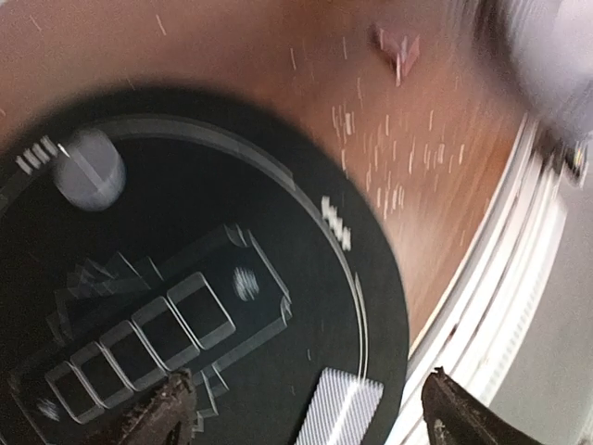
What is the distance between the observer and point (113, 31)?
25.1 cm

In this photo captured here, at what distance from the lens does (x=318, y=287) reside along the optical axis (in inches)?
10.25

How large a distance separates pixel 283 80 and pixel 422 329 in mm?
284

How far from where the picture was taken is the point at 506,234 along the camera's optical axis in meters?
0.332

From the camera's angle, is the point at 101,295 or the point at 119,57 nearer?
the point at 101,295

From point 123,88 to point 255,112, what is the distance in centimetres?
13.5

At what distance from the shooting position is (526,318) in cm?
31.8

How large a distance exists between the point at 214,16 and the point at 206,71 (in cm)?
8.6

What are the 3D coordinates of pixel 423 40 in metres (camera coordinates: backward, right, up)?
(-0.359, 0.165, 0.268)

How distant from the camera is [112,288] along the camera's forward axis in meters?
0.217

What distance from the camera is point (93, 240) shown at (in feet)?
0.715

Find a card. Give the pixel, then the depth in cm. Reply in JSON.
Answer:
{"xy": [338, 408], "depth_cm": 24.5}

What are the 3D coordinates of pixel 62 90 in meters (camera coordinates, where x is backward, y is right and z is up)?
(-0.229, -0.248, 0.144)

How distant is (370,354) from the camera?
0.262 meters

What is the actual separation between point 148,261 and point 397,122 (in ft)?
0.920

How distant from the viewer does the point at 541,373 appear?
0.314m

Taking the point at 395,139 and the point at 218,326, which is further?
the point at 395,139

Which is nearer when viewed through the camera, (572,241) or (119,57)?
(119,57)
